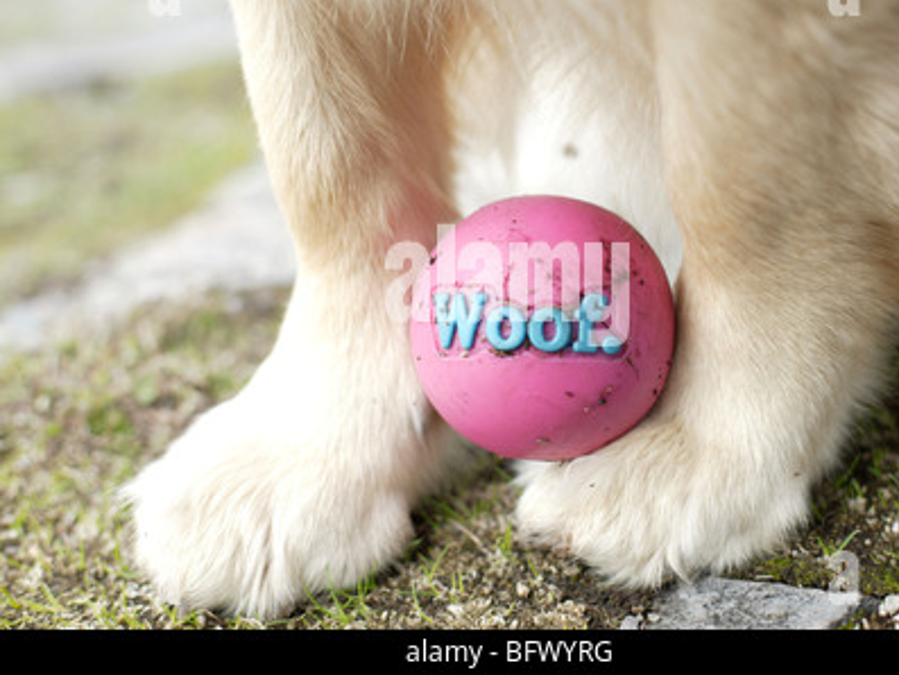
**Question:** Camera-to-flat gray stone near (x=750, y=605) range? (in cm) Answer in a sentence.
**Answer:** I'd say 43.0 centimetres.

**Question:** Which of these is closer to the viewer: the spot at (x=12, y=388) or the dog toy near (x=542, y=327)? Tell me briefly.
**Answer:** Looks like the dog toy near (x=542, y=327).

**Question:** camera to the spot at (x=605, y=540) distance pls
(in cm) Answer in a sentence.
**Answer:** Its depth is about 43.9 centimetres.

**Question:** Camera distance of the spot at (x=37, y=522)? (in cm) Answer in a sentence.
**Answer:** It's 50.8 centimetres away.

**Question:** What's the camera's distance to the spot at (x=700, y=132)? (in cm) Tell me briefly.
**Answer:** Roughly 41.8 centimetres.

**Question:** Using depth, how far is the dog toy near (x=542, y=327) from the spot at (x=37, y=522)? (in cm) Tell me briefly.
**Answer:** roughly 18.5 centimetres

